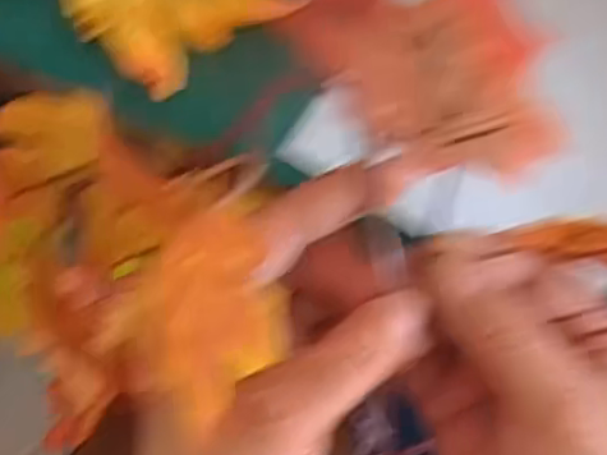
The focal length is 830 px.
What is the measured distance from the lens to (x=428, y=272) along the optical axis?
25.6 centimetres

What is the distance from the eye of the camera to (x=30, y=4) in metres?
0.365

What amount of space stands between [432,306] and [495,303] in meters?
0.019

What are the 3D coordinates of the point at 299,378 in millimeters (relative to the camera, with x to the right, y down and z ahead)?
(-1, 44, 237)

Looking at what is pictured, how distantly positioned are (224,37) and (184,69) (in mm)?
21

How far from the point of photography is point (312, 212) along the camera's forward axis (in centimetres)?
25.1

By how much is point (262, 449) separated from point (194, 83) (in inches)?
6.96

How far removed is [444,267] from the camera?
257 mm

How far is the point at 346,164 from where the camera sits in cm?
25.2

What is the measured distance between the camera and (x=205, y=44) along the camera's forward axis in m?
0.351

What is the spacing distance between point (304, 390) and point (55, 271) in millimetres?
138

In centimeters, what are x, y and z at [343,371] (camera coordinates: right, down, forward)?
(1.1, 4.2, 24.0)

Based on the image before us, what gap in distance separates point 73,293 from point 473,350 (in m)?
0.159

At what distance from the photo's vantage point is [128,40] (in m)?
0.347

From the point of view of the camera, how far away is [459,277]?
256mm

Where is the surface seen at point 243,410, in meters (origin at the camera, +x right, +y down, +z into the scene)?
(-0.017, 0.052, 0.230)

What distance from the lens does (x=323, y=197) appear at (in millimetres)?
252
